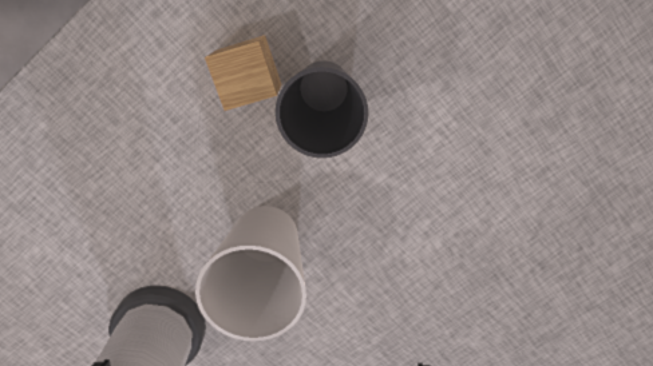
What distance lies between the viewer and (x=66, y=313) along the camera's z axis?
56.2 centimetres

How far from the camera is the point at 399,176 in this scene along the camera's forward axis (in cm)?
50.8

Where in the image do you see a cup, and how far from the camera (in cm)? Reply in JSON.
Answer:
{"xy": [321, 111], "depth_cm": 48.2}

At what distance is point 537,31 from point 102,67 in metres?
0.364

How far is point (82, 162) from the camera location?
50.6 cm

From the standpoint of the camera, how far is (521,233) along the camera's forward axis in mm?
526

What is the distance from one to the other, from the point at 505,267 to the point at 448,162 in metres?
0.124

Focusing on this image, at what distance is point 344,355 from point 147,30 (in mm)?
364

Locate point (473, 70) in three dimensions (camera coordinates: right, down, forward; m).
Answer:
(0.124, -0.096, 0.473)

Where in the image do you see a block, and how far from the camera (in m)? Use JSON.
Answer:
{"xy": [244, 72], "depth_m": 0.433}

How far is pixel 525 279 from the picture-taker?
0.544 meters

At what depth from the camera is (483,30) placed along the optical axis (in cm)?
46.1

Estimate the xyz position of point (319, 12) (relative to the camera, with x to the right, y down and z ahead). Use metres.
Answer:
(-0.006, -0.139, 0.458)

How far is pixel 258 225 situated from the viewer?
1.522 ft

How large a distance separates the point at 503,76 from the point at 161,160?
0.308 m

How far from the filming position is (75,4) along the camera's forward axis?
3.521ft
